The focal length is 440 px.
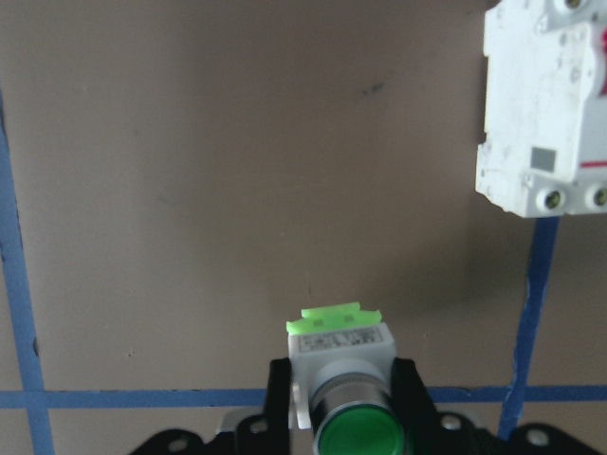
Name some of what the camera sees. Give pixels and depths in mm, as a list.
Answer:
- breaker [545, 104]: 146 mm
- button [344, 393]: 131 mm

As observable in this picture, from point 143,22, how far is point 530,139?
0.15m

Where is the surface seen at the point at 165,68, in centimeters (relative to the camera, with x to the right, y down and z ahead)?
(-5.8, -6.3, 17.6)

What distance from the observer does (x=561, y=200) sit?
0.511 feet

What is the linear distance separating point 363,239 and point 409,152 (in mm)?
44

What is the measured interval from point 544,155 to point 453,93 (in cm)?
5.2

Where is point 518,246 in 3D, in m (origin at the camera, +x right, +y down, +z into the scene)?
(0.098, 0.010, 0.205)

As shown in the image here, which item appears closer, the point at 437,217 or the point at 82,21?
the point at 82,21

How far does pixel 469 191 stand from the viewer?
0.20 m

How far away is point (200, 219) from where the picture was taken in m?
0.19

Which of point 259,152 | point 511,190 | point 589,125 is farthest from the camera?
point 259,152

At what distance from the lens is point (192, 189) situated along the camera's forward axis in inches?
7.49

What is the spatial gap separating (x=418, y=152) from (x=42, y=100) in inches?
6.22

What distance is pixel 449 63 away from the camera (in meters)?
0.18

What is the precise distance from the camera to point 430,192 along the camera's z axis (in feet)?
0.64

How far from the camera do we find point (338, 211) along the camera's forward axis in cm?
19.6

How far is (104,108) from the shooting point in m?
0.18

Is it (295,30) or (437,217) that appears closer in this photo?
(295,30)
